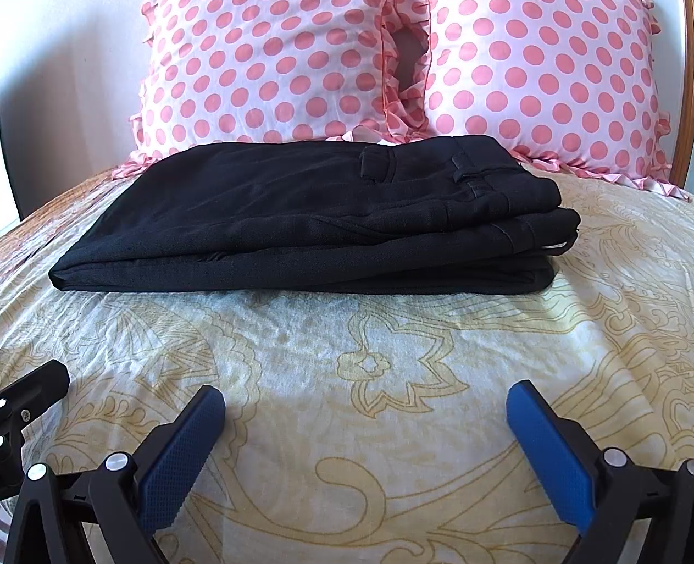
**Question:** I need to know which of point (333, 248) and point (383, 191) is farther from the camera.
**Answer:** point (383, 191)

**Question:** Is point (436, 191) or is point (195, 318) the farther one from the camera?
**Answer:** point (436, 191)

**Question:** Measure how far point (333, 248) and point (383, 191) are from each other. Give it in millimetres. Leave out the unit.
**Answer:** 66

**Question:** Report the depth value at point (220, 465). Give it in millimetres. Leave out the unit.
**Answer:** 93

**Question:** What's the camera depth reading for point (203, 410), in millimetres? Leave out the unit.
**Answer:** 93

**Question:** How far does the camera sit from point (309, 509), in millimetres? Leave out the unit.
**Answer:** 81

